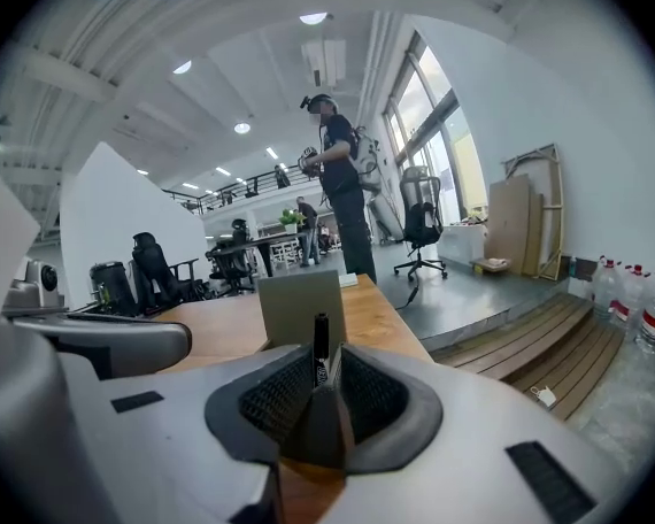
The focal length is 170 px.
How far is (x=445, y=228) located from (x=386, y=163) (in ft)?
11.891

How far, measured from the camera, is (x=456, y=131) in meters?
2.179

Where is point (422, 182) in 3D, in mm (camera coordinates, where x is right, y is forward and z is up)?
(1007, 1613, 847)

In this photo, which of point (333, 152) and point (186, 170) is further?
point (186, 170)

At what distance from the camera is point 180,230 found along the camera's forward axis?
12.365ft

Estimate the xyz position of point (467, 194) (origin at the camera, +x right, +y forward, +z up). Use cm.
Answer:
(246.3, 246.1, 118.3)

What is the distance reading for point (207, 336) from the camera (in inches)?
16.70

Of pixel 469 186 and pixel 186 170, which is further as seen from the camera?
pixel 186 170

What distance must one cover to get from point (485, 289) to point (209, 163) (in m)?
8.518

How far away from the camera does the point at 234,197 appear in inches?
243.97

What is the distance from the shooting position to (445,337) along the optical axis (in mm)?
865

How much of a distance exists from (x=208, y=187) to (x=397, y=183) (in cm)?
735.8

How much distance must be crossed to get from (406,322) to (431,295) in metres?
0.473

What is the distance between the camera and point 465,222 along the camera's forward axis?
81.49 inches

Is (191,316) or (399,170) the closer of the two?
(191,316)

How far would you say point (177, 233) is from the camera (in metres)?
3.627

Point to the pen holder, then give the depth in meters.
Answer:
(299, 305), 0.168 meters

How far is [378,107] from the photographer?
4.186m
